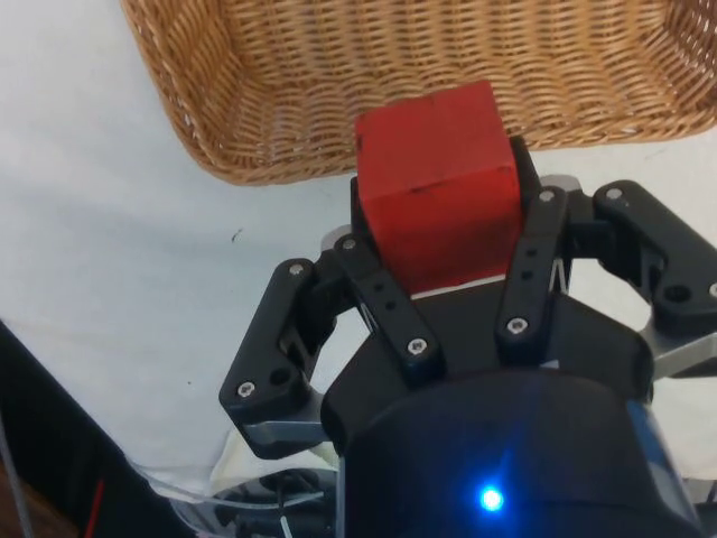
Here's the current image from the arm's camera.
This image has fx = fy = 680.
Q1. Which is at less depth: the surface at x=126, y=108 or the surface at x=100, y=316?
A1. surface at x=126, y=108

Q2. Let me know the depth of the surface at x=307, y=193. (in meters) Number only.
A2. 0.482

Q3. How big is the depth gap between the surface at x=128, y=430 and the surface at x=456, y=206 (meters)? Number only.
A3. 0.554

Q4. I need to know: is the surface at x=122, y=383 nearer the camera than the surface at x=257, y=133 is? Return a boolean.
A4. False

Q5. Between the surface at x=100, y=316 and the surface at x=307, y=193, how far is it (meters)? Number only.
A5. 0.233

